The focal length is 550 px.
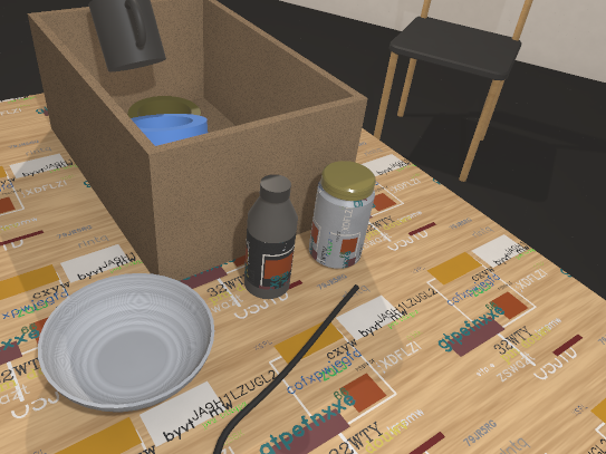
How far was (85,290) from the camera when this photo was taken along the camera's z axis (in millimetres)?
530

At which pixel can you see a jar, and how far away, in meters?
[342,213], 0.590 meters

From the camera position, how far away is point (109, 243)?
64.1cm

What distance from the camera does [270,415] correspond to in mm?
493

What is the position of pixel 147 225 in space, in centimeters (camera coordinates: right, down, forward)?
(-15.8, -0.1, 56.1)

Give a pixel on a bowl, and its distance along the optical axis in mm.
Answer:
(126, 341), 532 mm

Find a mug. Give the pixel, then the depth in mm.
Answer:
[127, 30], 701 mm

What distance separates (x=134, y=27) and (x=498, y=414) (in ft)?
2.02

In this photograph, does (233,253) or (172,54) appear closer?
(233,253)

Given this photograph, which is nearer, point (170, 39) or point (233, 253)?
point (233, 253)

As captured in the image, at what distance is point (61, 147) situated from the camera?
783 mm

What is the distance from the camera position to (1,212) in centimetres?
66.3

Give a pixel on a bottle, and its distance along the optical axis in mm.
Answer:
(270, 239), 545 mm

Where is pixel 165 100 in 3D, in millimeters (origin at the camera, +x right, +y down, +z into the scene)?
(-204, -188, 818)

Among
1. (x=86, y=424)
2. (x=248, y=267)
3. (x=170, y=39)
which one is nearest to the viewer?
(x=86, y=424)

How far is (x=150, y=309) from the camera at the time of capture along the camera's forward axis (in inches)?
21.86

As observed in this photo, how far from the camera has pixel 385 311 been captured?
604 mm

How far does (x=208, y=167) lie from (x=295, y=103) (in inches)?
8.85

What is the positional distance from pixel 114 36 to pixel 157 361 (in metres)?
0.43

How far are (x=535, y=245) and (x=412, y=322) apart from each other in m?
1.52

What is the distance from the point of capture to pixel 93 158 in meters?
0.66
